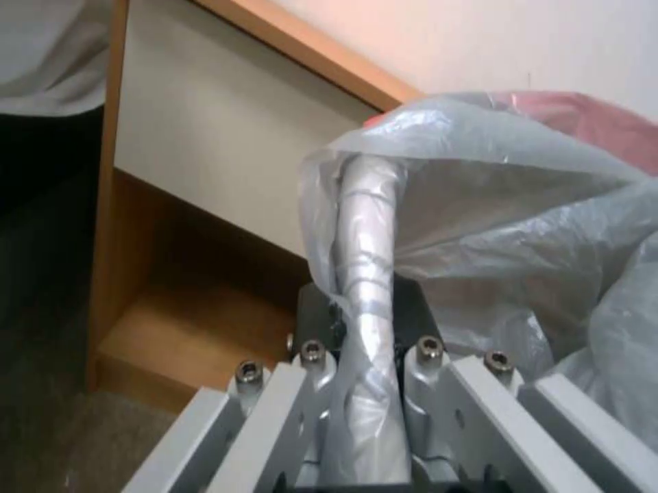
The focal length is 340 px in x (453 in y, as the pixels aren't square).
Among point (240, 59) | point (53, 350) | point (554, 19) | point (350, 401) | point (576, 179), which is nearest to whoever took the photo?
point (350, 401)

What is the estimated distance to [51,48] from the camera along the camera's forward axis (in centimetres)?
32.2

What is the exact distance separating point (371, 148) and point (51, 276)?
2.097 ft

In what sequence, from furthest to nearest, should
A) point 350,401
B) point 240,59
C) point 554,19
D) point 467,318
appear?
1. point 554,19
2. point 240,59
3. point 467,318
4. point 350,401

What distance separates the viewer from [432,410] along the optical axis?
9.8cm

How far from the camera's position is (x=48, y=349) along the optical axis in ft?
1.604

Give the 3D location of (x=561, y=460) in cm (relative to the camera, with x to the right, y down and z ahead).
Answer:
(4.5, 3.0, 6.4)

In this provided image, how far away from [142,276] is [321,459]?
536mm

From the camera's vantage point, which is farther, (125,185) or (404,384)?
(125,185)

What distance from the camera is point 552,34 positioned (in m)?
0.611

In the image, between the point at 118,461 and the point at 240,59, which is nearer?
the point at 240,59

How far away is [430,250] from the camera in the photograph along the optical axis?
160mm

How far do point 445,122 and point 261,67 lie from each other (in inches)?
9.28

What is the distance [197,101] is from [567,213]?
1.037 feet

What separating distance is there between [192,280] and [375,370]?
0.585 m

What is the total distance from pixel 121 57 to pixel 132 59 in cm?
1.0

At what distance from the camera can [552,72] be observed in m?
0.634

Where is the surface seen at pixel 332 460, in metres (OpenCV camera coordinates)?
(0.001, 0.046, 0.097)

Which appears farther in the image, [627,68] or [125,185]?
[627,68]

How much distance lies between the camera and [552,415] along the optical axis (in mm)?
79

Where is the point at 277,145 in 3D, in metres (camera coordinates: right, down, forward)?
(-0.052, -0.082, 0.348)

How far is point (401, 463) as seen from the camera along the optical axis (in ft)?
0.310

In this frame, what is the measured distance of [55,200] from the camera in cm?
49.6
